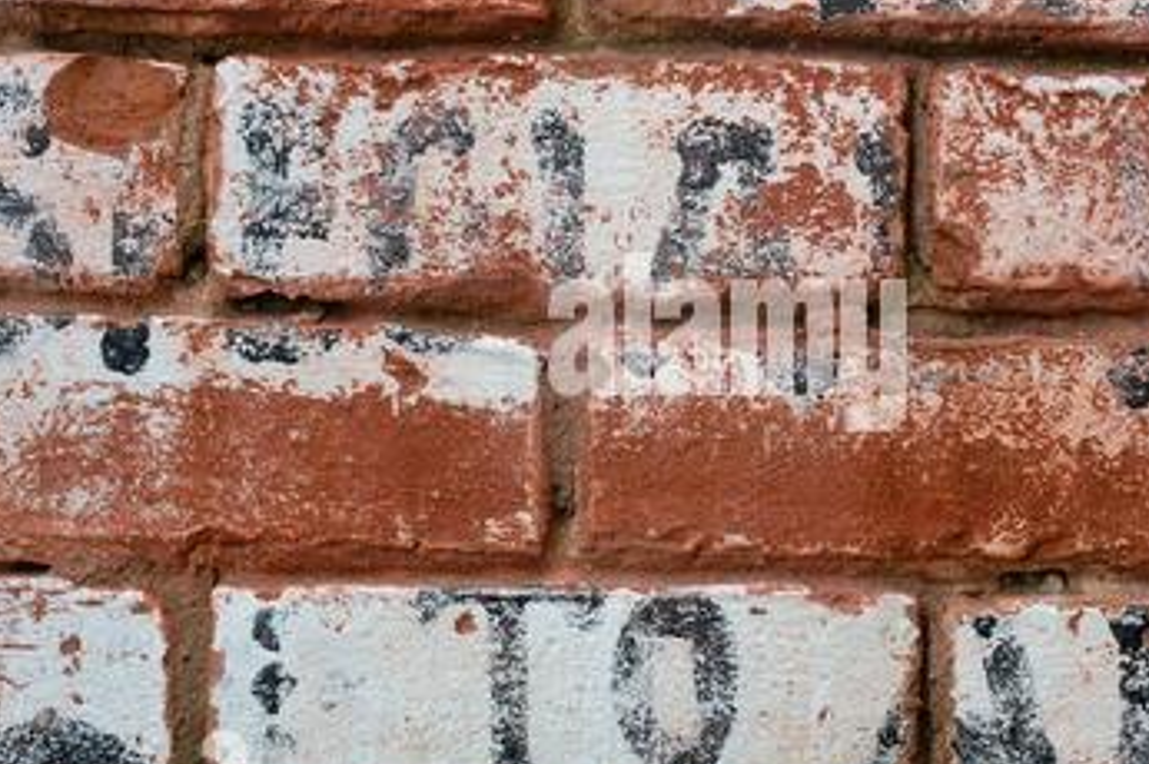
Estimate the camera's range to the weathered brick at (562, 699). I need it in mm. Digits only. 837
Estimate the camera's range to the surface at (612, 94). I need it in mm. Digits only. 832
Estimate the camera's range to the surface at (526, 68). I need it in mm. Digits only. 833
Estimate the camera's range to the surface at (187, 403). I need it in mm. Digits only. 831
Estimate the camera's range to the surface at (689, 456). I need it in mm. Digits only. 833
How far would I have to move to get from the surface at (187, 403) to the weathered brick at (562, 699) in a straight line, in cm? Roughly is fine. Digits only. 14
